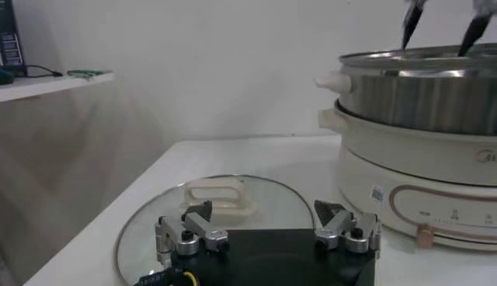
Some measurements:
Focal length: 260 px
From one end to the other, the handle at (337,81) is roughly 46 mm.
